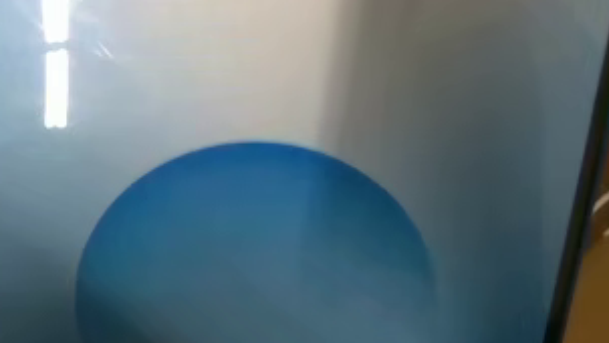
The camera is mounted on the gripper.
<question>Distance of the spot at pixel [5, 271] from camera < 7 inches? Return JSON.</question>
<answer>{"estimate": true}</answer>
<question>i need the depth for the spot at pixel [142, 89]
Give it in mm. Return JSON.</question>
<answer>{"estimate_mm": 72}</answer>
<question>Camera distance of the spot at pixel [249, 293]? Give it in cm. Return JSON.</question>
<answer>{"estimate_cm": 8.0}</answer>
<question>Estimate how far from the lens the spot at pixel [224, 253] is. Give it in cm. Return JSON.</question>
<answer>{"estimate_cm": 7.8}</answer>
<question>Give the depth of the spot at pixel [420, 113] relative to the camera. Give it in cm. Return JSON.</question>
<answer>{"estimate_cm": 7.4}</answer>
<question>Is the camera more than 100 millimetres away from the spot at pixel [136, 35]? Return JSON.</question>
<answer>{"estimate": false}</answer>
